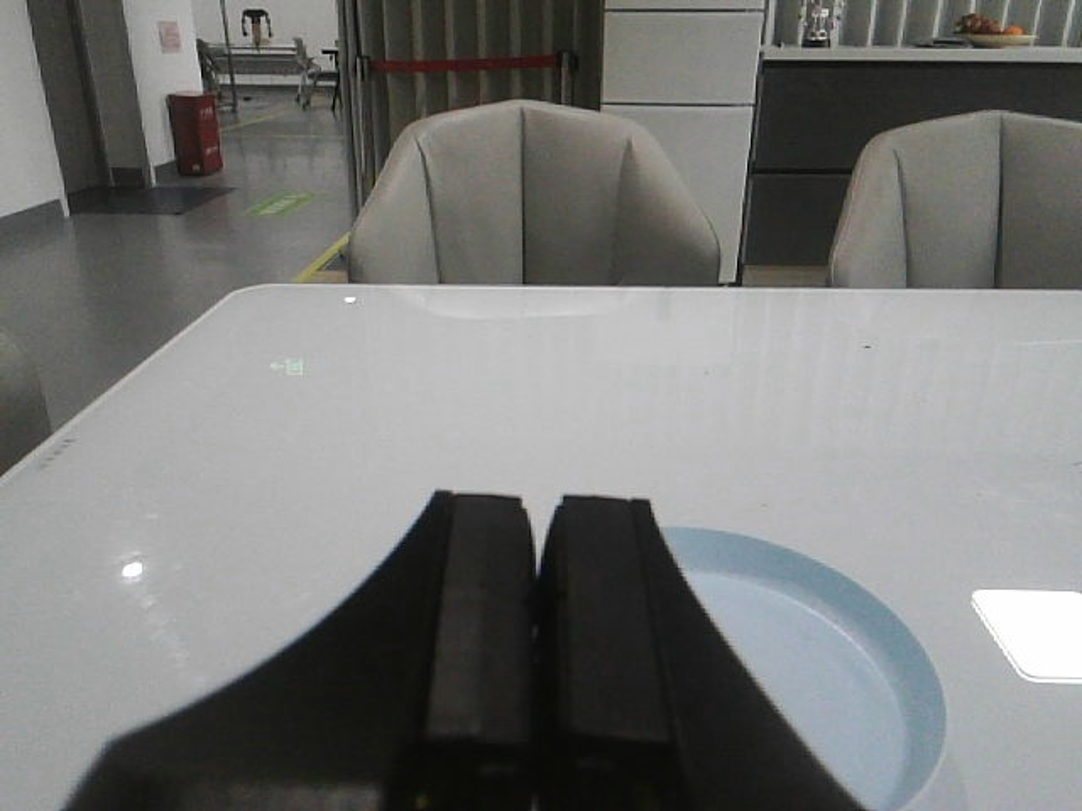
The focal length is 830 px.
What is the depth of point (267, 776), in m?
0.061
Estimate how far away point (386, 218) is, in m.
1.053
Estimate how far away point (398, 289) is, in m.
0.889
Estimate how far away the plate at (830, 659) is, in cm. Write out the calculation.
Physical size ≈ 13.6 cm
Edge pixels: (741, 535), (930, 780)
Size in the image = √((930 - 741)² + (780 - 535)²) = 309 px
Depth = focal length × physical size / size in the image = 830 × 13.6 / 309 = 36.5 cm
